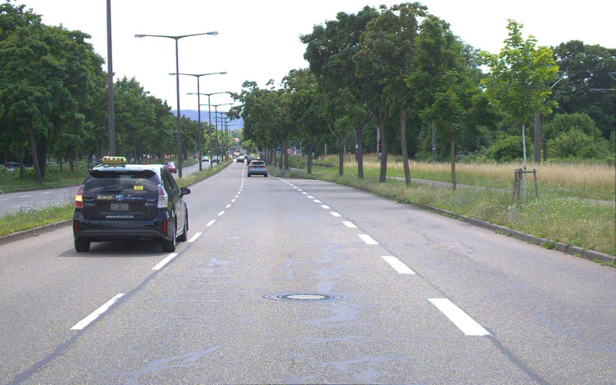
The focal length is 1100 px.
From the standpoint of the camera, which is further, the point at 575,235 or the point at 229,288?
the point at 575,235

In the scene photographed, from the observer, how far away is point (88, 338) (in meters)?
9.92

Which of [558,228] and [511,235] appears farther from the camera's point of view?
[511,235]

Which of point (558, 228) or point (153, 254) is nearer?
point (153, 254)

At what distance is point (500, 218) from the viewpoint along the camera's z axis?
2800cm

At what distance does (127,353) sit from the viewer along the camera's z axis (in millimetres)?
9077

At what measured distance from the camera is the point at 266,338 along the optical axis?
9.95 metres

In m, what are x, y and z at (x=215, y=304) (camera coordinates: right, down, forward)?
(-1.02, 1.29, 12.30)

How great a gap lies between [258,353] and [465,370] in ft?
5.82

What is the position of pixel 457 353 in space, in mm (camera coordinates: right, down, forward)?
(1282, 1386, 9312)

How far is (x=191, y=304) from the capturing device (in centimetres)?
1234

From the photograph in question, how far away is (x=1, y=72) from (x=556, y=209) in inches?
2370

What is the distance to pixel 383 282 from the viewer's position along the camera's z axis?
1491 cm

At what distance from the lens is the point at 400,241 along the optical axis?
2269 centimetres

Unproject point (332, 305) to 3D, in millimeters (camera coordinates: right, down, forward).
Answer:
(295, 1307, 12392)

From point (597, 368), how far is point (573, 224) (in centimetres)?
1425

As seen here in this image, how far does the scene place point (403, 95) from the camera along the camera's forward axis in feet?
177

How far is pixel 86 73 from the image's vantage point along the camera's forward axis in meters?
79.5

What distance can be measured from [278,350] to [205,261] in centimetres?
840

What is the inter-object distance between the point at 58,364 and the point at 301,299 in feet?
15.5

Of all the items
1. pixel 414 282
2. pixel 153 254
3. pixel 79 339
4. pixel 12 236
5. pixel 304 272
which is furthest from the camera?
pixel 12 236

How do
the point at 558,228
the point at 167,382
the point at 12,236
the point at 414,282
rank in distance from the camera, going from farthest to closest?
the point at 558,228, the point at 12,236, the point at 414,282, the point at 167,382

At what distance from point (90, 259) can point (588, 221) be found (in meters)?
10.7
